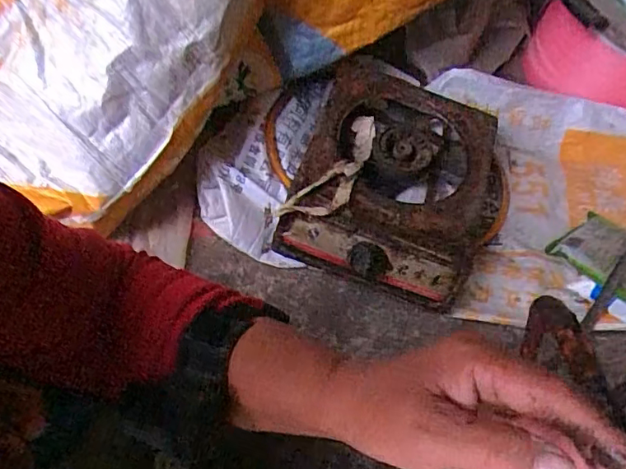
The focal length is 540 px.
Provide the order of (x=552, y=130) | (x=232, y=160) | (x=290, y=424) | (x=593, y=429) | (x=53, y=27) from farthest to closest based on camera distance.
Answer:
(x=552, y=130), (x=232, y=160), (x=53, y=27), (x=290, y=424), (x=593, y=429)

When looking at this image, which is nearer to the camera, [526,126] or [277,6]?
[277,6]

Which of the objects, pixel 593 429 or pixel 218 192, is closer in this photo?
pixel 593 429

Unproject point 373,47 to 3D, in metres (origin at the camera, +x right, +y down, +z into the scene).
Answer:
(0.113, -0.351, 1.008)

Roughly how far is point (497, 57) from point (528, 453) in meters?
1.47

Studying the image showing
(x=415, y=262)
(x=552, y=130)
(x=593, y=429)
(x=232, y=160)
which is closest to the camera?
(x=593, y=429)

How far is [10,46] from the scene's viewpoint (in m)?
0.67

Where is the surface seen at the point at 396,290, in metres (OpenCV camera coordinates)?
(0.129, 0.087, 0.828)

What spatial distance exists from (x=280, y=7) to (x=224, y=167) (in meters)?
0.28

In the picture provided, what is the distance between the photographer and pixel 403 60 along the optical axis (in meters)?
1.03

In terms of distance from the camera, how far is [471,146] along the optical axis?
100.9 cm

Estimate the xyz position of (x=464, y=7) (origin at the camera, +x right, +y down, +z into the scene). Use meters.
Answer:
(0.289, -0.434, 1.029)

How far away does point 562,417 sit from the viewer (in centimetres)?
21.2

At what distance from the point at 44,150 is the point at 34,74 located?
0.10 metres

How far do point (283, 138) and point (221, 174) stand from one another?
144mm

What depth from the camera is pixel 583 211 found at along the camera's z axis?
1.03 m

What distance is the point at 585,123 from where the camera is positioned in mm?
1067

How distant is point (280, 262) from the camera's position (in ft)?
2.81

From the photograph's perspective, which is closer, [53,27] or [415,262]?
[53,27]

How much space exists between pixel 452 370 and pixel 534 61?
1102 mm

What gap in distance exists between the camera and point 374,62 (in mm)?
1081

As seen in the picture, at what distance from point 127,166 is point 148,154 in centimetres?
3.3

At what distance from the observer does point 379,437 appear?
0.24 metres
